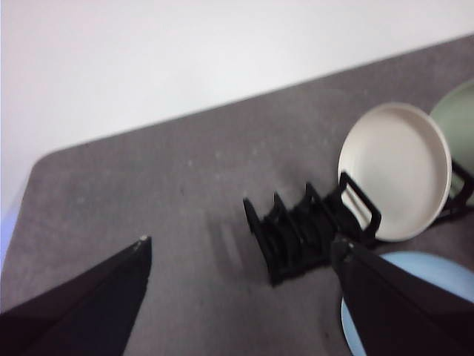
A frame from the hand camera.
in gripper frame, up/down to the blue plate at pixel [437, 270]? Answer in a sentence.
In the gripper's frame, the blue plate sits relative to its pointing line, up or down, at 21.5 centimeters down.
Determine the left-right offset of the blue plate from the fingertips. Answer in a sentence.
Lining my fingers up with the blue plate takes a sideways move of 27.3 centimeters to the right.
